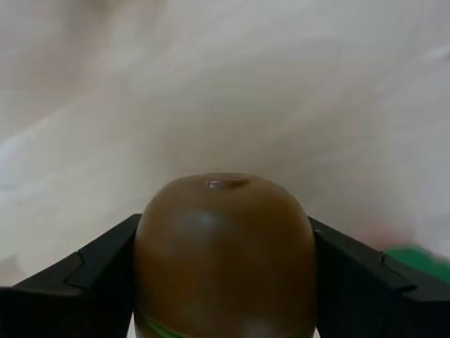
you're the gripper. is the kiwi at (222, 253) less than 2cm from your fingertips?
no
